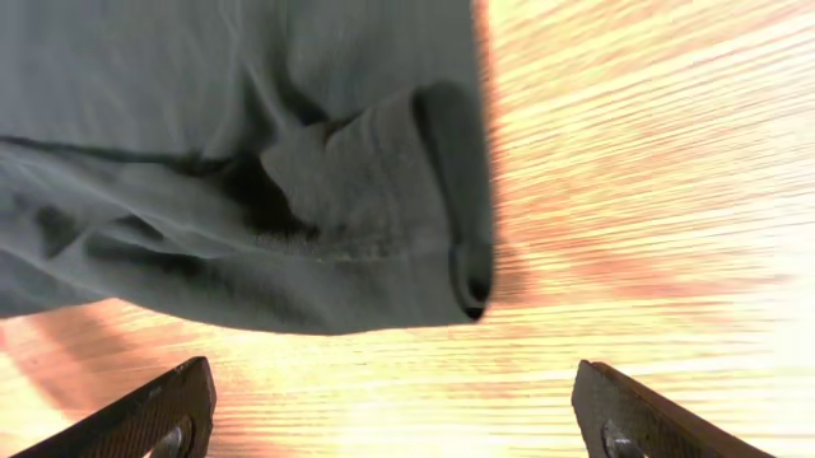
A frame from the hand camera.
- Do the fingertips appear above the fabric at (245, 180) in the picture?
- No.
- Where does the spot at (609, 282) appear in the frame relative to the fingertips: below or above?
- Above.
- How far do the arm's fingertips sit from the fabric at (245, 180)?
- 4.8 in.
